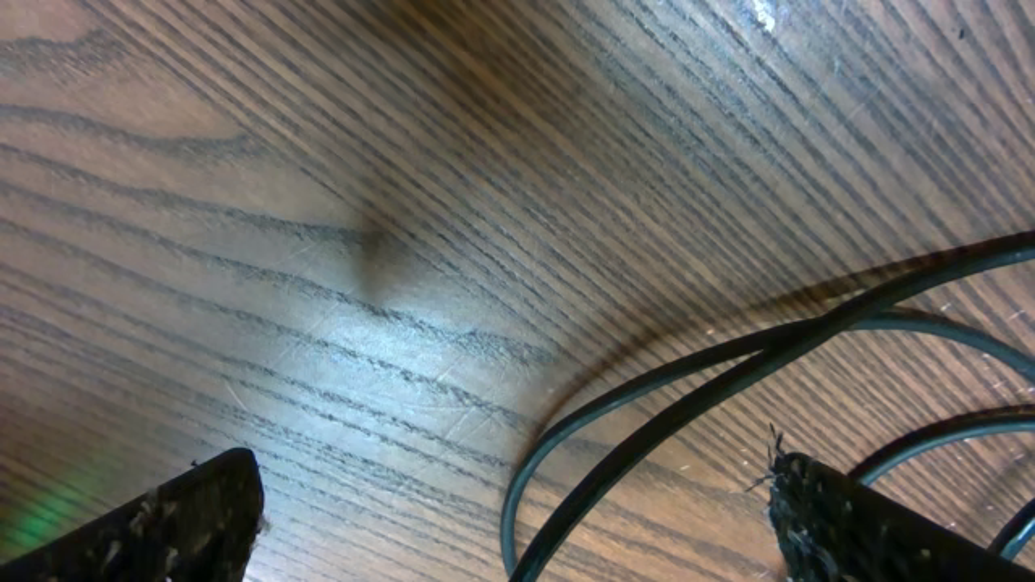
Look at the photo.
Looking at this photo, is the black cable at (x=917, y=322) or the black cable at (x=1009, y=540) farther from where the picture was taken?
The black cable at (x=1009, y=540)
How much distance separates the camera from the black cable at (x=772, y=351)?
12.4 cm
